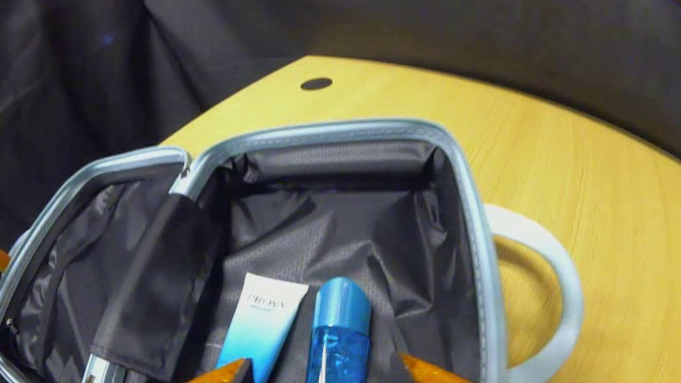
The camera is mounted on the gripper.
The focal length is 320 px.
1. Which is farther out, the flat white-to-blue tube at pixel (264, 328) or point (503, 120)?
It would be point (503, 120).
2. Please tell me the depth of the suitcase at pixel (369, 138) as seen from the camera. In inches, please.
Roughly 10.0 inches.
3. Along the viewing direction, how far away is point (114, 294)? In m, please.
Roughly 0.149 metres from the viewpoint.
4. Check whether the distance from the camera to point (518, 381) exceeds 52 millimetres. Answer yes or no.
yes
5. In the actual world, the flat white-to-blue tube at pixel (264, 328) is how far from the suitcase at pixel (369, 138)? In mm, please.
Looks like 181 millimetres.
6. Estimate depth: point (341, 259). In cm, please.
It's roughly 23.1 centimetres from the lens.
